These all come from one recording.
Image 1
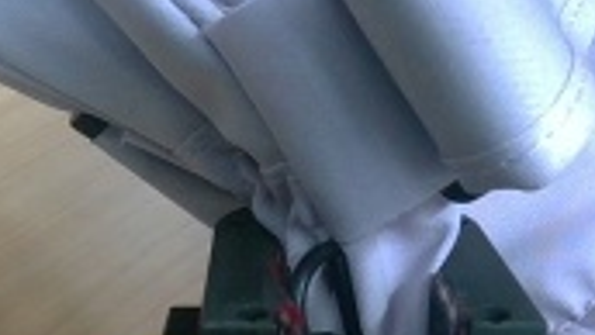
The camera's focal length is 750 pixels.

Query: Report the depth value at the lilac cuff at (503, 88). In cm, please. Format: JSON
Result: {"value_cm": 7.4}
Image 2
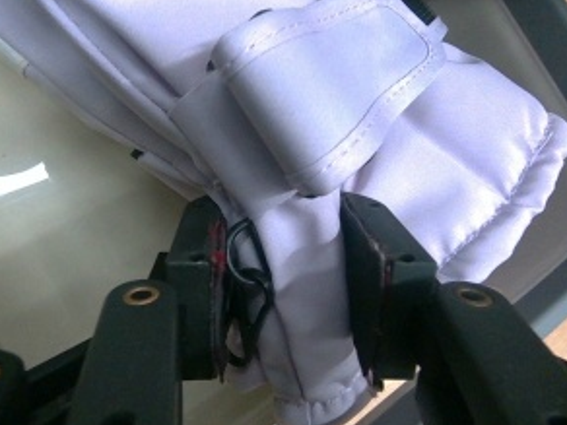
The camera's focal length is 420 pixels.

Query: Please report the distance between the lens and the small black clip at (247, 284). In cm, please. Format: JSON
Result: {"value_cm": 8.1}
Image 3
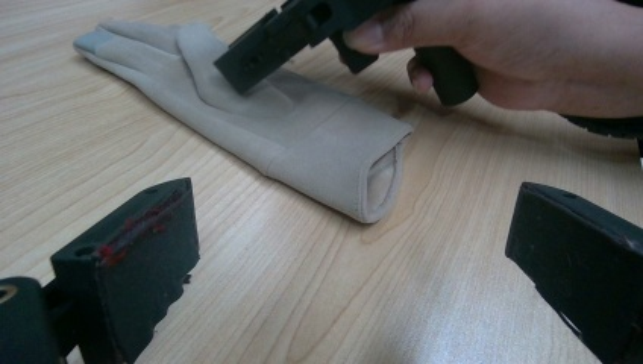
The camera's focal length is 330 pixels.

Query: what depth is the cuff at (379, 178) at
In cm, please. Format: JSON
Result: {"value_cm": 16.6}
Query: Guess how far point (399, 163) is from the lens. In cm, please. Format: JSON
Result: {"value_cm": 17.5}
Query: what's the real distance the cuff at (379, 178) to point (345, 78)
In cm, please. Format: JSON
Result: {"value_cm": 11.6}
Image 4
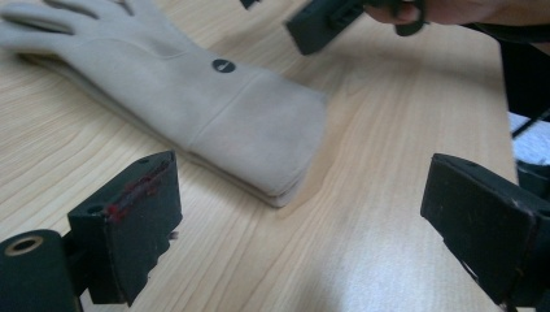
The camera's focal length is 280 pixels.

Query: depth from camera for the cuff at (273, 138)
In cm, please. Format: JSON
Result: {"value_cm": 16.5}
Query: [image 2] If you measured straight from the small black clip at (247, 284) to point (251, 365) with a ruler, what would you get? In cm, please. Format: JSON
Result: {"value_cm": 1.9}
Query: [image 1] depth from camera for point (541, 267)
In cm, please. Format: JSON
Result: {"value_cm": 9.9}
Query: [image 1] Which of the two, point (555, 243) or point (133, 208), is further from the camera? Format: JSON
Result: {"value": "point (133, 208)"}
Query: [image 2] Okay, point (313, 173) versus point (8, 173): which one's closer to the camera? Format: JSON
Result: {"value": "point (313, 173)"}
